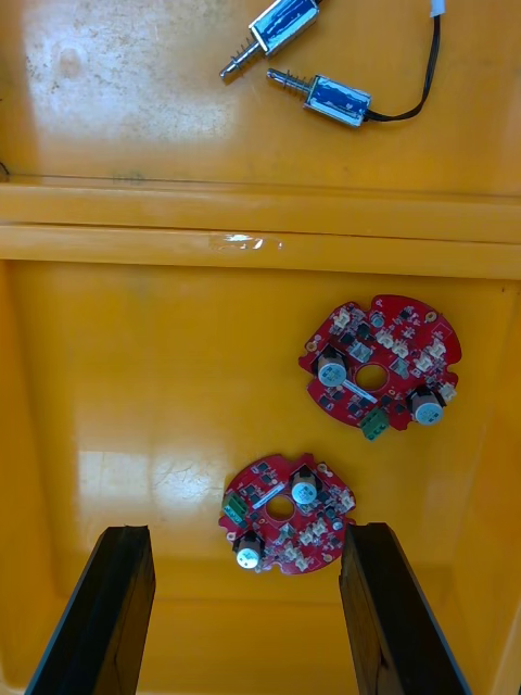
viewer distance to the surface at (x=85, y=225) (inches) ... 7.0
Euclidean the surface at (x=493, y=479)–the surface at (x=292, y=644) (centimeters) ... 18.8
